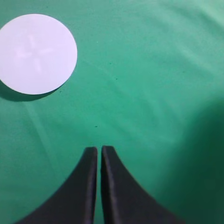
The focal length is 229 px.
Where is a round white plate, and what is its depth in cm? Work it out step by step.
Pixel: (34, 54)
Edge pixels: (34, 14), (34, 94)
Span in the image = 94 − 14 = 80 px
True span ≈ 11.8 cm
Distance from the camera = focal length × true span ÷ span in the image = 229 × 11.8 ÷ 80 = 33.8 cm
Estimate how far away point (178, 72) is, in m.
0.31
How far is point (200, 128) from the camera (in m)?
0.30
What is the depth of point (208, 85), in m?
0.31
